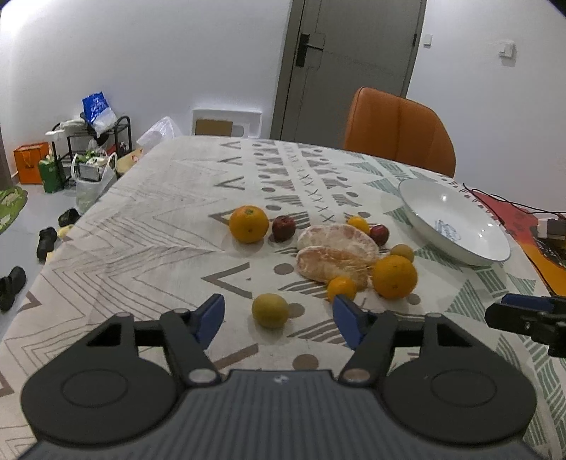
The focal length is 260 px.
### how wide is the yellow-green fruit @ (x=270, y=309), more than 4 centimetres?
no

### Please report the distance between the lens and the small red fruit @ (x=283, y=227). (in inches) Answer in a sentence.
The camera sees the small red fruit @ (x=283, y=227) at a depth of 10.6 inches.

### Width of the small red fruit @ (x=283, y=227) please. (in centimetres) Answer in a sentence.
The breadth of the small red fruit @ (x=283, y=227) is about 2.5 centimetres.

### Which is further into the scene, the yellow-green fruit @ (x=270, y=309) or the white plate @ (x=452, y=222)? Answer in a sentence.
For the yellow-green fruit @ (x=270, y=309) versus the white plate @ (x=452, y=222), the deeper object is the white plate.

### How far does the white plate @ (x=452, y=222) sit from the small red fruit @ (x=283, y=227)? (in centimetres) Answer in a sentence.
Measured in 3D, the distance from the small red fruit @ (x=283, y=227) to the white plate @ (x=452, y=222) is 30.4 centimetres.

